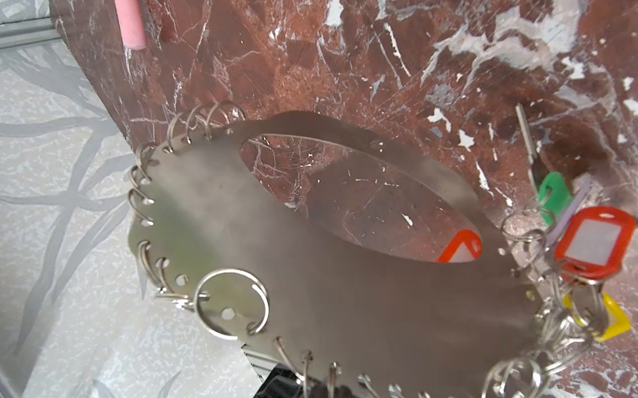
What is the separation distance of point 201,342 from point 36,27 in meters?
0.66

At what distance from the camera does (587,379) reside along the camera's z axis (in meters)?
0.24

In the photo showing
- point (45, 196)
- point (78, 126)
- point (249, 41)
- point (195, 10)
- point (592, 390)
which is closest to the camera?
point (592, 390)

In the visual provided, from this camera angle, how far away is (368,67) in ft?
0.80

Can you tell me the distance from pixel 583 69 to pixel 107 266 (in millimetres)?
761

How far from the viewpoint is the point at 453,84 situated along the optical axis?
211 millimetres

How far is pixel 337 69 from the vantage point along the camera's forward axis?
264 millimetres

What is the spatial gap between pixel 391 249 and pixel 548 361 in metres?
0.20

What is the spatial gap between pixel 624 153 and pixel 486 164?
0.221ft

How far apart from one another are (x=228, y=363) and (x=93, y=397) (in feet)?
0.82

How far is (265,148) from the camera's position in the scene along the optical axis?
372 millimetres

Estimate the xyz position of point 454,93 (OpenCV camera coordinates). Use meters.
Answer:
(0.085, -0.062, 0.212)

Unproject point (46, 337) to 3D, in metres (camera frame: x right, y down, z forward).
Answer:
(-0.474, 0.226, 0.595)

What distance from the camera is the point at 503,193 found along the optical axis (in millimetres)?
220

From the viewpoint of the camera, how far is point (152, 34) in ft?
1.38

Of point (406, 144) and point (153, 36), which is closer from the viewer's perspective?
point (406, 144)

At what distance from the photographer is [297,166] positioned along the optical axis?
0.35 m

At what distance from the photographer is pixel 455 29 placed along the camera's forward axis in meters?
0.20

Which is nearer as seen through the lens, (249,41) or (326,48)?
(326,48)

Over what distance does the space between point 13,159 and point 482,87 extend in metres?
0.77

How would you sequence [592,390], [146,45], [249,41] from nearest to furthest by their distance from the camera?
[592,390]
[249,41]
[146,45]

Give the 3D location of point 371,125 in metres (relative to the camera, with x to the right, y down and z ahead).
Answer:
(0.041, -0.053, 0.266)

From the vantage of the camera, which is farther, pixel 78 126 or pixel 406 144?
pixel 78 126
